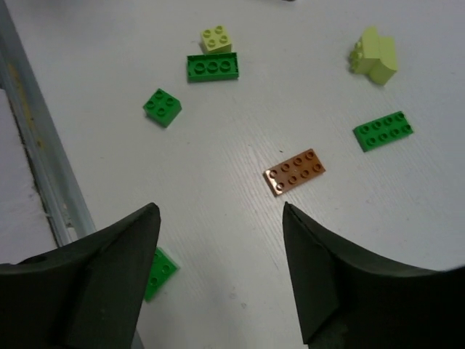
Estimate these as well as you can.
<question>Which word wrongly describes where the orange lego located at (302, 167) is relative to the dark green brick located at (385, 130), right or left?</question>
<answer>Right</answer>
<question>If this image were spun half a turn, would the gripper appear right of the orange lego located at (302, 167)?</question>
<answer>Yes</answer>
